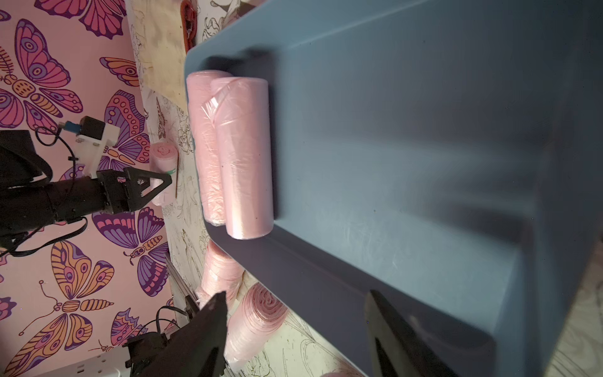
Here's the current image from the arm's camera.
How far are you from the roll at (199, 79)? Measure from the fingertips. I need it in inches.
Approx. 7.4 inches
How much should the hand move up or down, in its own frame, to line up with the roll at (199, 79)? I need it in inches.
3.2 inches up
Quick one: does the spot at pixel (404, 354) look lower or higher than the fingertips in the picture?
Lower
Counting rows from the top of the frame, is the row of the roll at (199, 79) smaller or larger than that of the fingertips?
Smaller
